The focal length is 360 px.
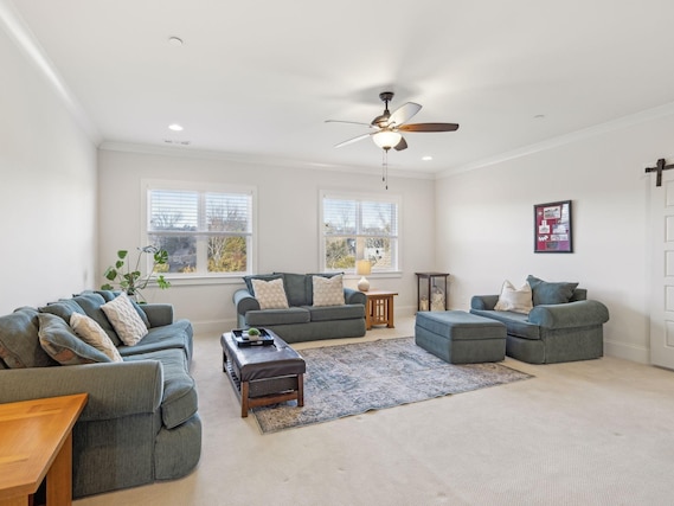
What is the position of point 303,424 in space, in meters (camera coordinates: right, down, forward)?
(-0.24, 1.21, 2.54)

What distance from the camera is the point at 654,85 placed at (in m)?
3.42

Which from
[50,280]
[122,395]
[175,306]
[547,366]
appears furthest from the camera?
[175,306]

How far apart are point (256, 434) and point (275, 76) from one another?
9.31ft

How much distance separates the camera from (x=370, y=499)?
1.82m

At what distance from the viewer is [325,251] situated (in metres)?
6.28

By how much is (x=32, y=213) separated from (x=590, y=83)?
4.81m

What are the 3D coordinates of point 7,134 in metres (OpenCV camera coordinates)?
(-2.18, -0.78, 2.30)

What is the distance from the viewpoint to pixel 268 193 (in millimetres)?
5824

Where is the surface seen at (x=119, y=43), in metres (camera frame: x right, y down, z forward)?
(-1.59, -1.53, 2.56)

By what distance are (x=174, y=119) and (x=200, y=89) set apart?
37.2 inches

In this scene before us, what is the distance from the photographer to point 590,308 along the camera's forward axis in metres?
4.20

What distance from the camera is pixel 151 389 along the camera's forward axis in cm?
180

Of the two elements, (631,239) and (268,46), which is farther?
(631,239)

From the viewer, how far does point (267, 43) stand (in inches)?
103

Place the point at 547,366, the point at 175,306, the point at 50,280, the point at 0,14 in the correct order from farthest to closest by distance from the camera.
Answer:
the point at 175,306 > the point at 547,366 > the point at 50,280 > the point at 0,14

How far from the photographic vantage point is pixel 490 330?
13.2ft

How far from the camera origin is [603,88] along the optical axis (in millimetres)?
3446

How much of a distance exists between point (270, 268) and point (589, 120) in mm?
4639

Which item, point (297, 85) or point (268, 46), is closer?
point (268, 46)

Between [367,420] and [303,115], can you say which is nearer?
[367,420]

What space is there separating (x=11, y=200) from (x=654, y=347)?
19.7 ft

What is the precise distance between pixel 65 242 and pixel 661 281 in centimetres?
613
